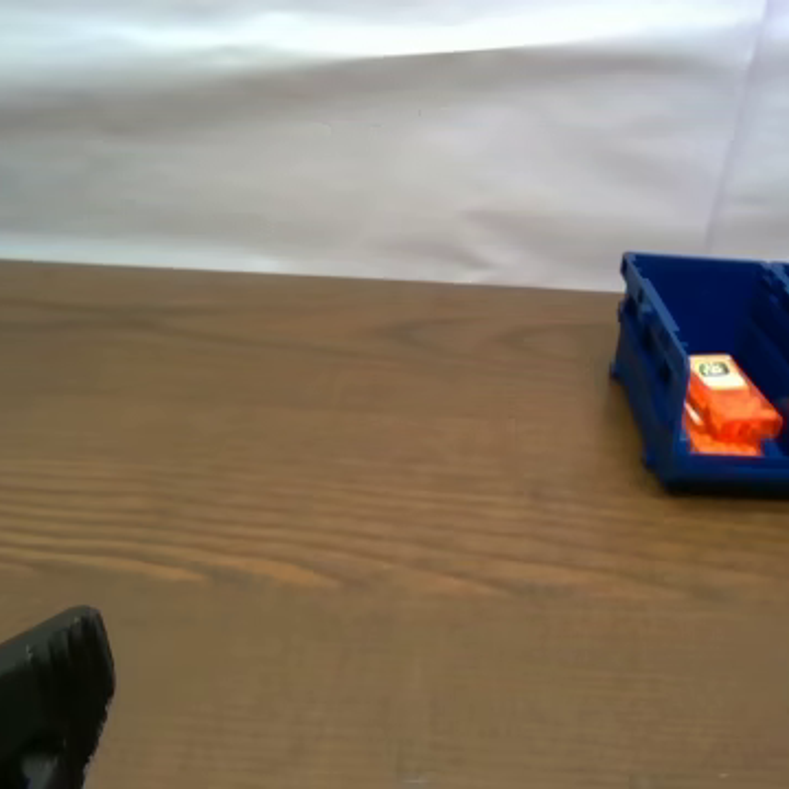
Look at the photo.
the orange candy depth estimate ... 385 millimetres
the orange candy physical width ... 46 millimetres
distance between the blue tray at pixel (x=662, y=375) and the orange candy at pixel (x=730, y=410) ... 40 millimetres
